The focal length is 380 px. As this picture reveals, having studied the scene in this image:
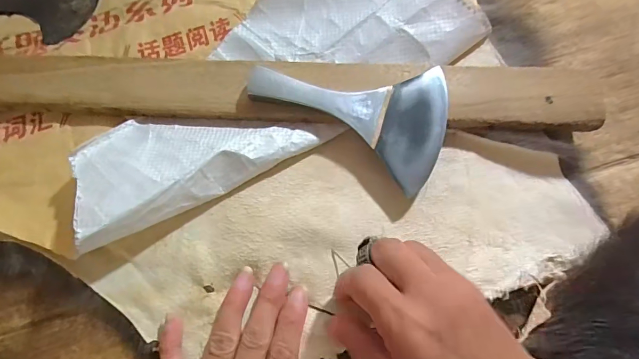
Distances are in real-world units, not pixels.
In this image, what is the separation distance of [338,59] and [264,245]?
0.152 m

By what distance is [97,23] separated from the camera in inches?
12.86

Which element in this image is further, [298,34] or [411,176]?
[298,34]

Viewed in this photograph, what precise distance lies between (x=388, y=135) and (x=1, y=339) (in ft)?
0.972

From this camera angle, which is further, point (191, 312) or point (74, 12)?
point (74, 12)

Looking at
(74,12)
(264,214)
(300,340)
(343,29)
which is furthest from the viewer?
(74,12)

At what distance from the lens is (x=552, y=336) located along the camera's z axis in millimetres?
228

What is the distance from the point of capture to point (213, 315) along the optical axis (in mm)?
245

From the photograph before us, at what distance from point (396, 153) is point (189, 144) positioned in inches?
5.62

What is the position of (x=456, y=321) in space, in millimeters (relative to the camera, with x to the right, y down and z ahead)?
(62, 65, 182)

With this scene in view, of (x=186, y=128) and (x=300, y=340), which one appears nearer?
(x=300, y=340)

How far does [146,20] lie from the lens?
32.2 cm

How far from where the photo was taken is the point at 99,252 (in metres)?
0.252

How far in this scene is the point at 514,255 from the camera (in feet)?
0.833

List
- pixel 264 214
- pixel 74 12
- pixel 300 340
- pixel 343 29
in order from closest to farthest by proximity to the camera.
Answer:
1. pixel 300 340
2. pixel 264 214
3. pixel 343 29
4. pixel 74 12

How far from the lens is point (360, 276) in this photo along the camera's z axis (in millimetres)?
210

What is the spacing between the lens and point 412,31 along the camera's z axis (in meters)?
0.292

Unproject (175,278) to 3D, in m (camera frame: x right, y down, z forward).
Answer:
(-0.096, 0.066, 0.251)

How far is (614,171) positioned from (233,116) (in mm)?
276

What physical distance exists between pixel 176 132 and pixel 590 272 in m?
0.282

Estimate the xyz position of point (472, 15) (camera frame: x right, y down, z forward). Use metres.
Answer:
(0.114, -0.123, 0.290)

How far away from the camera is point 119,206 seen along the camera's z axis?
0.751 ft

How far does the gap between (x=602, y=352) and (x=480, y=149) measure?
0.455 ft
